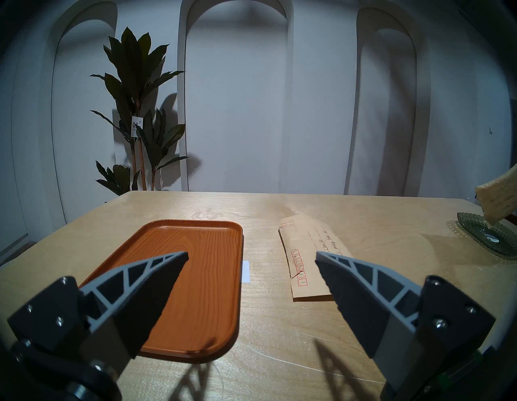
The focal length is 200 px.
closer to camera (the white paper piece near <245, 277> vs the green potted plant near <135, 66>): The white paper piece
